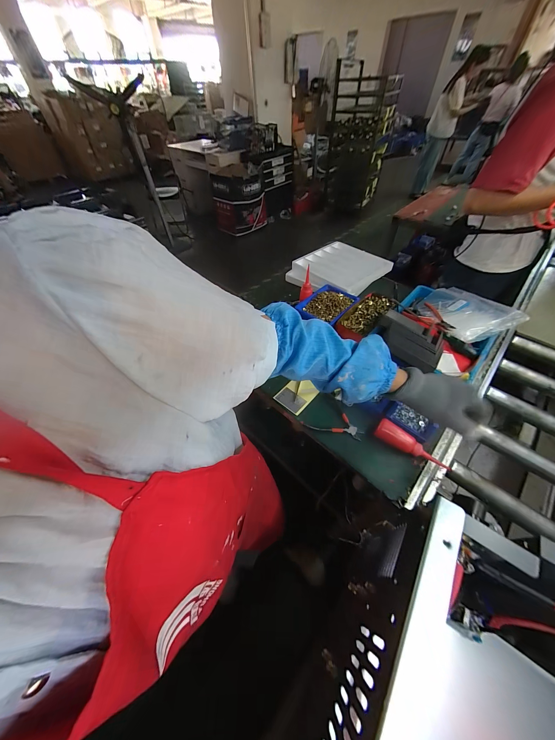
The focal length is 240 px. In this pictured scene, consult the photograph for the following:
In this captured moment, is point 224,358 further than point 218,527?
No

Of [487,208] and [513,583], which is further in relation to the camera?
[487,208]

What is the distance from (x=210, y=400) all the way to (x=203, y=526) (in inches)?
4.20

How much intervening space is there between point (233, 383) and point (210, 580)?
190 mm

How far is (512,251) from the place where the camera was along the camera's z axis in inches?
34.81

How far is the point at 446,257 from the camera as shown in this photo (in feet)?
5.67

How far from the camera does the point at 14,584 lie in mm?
107

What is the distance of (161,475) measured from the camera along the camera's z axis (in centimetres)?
15.2

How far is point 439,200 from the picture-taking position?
1819 mm

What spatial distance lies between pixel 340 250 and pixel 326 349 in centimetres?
102.1

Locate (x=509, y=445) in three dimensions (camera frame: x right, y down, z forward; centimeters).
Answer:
(60.1, 19.5, 62.4)

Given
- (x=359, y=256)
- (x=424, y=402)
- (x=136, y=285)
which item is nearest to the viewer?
(x=136, y=285)

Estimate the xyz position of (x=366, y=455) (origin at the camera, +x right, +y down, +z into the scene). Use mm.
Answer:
(213, 204, 575)

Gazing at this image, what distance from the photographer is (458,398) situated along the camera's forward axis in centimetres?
33.0

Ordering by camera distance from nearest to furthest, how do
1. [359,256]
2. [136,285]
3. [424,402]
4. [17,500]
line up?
[17,500], [136,285], [424,402], [359,256]

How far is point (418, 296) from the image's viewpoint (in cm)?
88.8

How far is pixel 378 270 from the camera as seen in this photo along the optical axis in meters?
1.00

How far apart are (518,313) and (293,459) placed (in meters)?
0.91

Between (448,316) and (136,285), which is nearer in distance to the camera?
(136,285)

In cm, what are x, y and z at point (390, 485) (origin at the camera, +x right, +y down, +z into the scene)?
(24.6, 25.0, 52.4)

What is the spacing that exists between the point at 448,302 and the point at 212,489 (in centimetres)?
93.7

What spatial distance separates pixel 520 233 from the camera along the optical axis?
34.12 inches

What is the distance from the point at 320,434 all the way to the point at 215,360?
0.47 meters
